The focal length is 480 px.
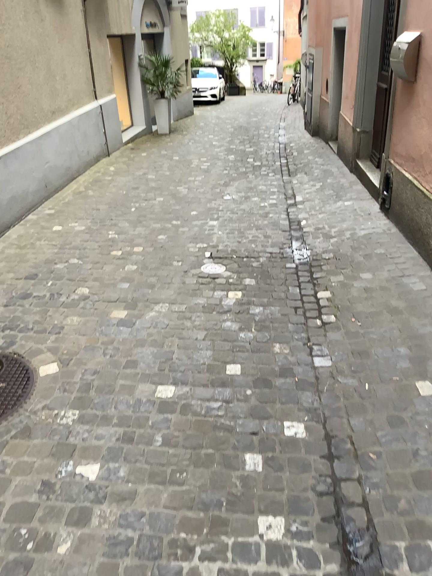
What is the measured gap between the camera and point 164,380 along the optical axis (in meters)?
2.39

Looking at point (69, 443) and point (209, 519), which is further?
point (69, 443)

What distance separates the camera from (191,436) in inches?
80.0

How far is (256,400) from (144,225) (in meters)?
2.56

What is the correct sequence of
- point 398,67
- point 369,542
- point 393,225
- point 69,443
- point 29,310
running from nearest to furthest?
point 369,542, point 69,443, point 29,310, point 398,67, point 393,225

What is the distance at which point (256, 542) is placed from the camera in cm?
160

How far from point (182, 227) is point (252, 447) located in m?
2.66

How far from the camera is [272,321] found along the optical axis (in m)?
2.88

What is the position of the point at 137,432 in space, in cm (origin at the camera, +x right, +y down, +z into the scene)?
(-34, 65, 207)

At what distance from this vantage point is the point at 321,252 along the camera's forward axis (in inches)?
147

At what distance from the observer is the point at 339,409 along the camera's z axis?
7.08 feet

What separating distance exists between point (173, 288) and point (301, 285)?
34.6 inches

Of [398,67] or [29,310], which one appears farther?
[398,67]

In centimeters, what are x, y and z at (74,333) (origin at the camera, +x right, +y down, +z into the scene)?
(-83, 30, 281)

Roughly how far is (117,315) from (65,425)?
0.97 m

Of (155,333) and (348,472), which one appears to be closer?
(348,472)

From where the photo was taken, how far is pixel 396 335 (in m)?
2.63

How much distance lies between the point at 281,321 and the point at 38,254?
216 centimetres

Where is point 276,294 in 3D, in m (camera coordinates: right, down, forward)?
(0.41, 0.09, 3.19)

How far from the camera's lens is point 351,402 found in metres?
2.19

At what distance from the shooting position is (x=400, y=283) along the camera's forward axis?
3162mm

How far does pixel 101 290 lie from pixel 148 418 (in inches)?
53.8

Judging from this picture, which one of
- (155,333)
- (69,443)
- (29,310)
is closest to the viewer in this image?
(69,443)
